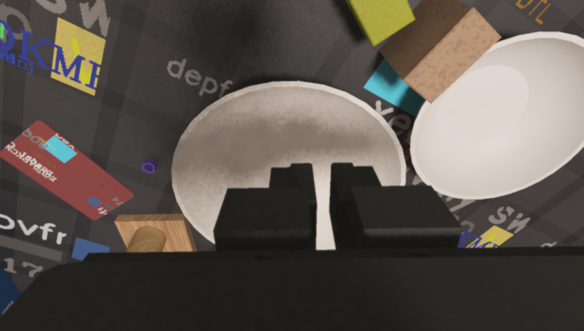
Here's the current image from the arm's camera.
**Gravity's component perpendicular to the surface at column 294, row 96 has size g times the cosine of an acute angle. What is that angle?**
42 degrees

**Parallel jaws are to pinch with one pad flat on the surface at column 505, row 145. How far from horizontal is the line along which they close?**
51 degrees

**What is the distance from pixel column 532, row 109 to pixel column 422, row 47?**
11.9 centimetres

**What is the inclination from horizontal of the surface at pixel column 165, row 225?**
1 degree

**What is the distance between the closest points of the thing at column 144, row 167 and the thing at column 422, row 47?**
18.0 centimetres

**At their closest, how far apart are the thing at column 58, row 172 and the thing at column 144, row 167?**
2.9 centimetres

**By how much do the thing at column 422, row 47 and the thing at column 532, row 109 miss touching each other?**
0.6 centimetres

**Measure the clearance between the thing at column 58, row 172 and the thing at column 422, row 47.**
22.0 centimetres

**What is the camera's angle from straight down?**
36 degrees

